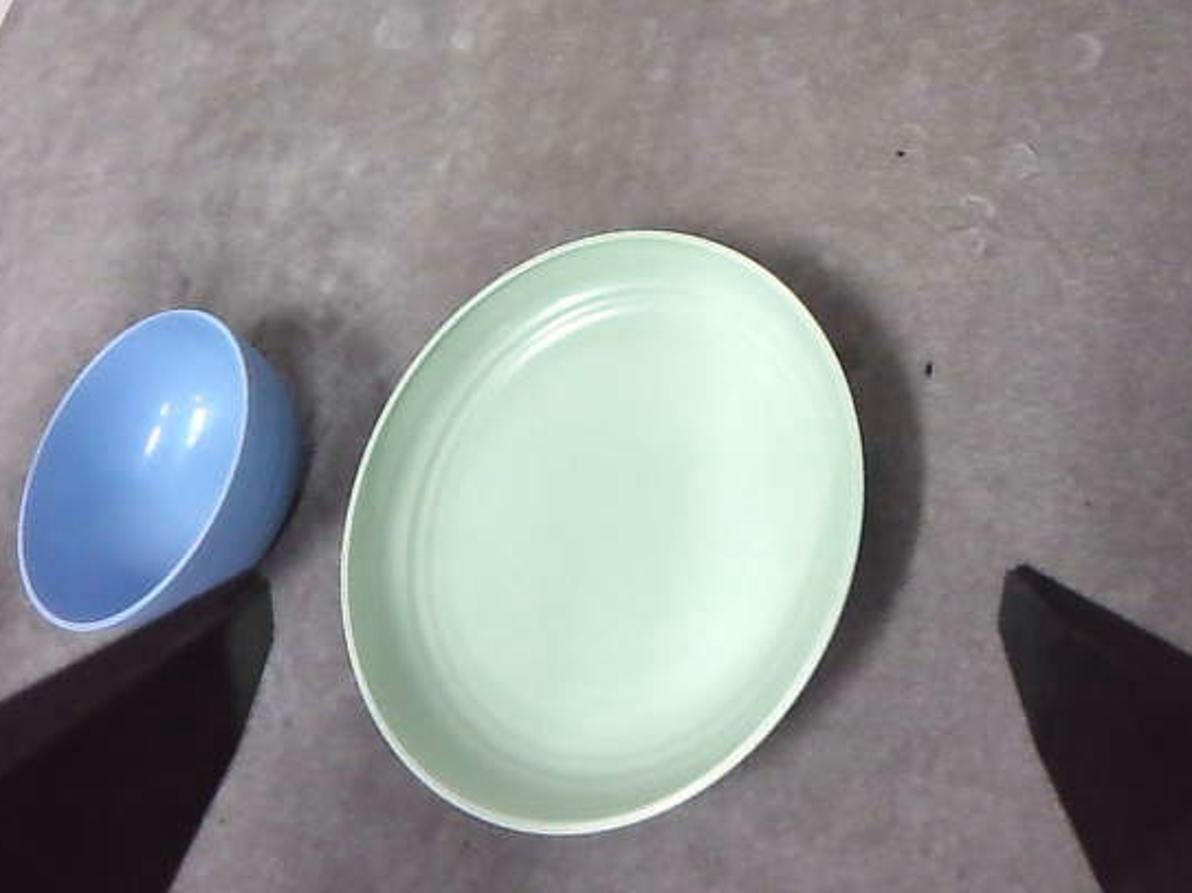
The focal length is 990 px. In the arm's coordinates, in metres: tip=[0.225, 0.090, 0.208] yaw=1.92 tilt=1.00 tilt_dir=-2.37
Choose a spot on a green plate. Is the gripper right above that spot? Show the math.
Green plate: at (605, 506)
Where the gripper would land: (1012, 767)
Error right in the picture ≈ -0.120 m
Error up in the picture ≈ 0.091 m
Picture right, in the arm's axes = (cos(yaw), sin(yaw)) = (cos(1.92), sin(1.92)) = (-0.342, 0.940)
Picture up, in the arm's axes = (-sin(yaw), cos(yaw)) = (-0.940, -0.342)
Move = error right × picture right + error up × picture up = -0.120 × (-0.342, 0.940) + 0.091 × (-0.940, -0.342) = (-0.044, -0.144) m
Goal = tip + move = (0.225, 0.090) + (-0.044, -0.144) = (0.181, -0.054) m
Distance to move = √((-0.044)² + (-0.144)²) = 0.151 m
Lined up (within 0.02 m)? 0.151 ≥ 0.02, so no
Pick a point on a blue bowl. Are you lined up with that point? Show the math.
Blue bowl: at (166, 465)
Where the gripper would land: (1012, 767)
Error right in the picture ≈ -0.349 m
Error up in the picture ≈ 0.146 m
Picture right, in the arm's axes = (cos(yaw), sin(yaw)) = (cos(1.92), sin(1.92)) = (-0.342, 0.940)
Picture up, in the arm's axes = (-sin(yaw), cos(yaw)) = (-0.940, -0.342)
Move = error right × picture right + error up × picture up = -0.349 × (-0.342, 0.940) + 0.146 × (-0.940, -0.342) = (-0.018, -0.378) m
Goal = tip + move = (0.225, 0.090) + (-0.018, -0.378) = (0.207, -0.288) m
Distance to move = √((-0.018)² + (-0.378)²) = 0.378 m
Lined up (within 0.02 m)? 0.378 ≥ 0.02, so no
